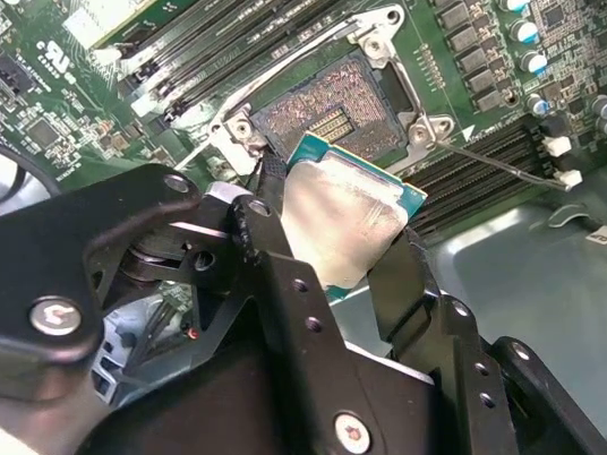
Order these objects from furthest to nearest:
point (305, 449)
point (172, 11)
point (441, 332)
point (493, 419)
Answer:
1. point (172, 11)
2. point (441, 332)
3. point (493, 419)
4. point (305, 449)

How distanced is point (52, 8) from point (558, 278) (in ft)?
0.817

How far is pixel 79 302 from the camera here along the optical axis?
0.064m

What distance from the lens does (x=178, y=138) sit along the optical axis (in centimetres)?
22.3

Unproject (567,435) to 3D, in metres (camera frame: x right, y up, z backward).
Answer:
(0.054, -0.043, -0.090)

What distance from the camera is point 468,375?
88mm

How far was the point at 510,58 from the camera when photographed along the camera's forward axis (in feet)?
0.656

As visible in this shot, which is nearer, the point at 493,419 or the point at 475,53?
the point at 493,419

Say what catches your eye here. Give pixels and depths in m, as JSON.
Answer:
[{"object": "cpu", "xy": [342, 221], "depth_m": 0.144}, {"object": "socket", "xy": [326, 108], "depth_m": 0.211}, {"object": "thin metal lever rod", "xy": [501, 164], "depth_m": 0.224}]

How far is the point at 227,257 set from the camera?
10.7 centimetres

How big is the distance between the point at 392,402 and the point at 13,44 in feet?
0.720

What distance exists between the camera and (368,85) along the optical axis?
0.205 meters

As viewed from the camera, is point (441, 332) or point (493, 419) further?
point (441, 332)

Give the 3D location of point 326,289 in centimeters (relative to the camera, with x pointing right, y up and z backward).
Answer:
(0.8, -2.2, -16.1)

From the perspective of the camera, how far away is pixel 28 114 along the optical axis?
0.217m

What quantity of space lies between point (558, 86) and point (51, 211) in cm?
21.6

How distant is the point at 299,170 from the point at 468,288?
5.14 inches

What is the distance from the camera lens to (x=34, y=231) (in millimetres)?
72
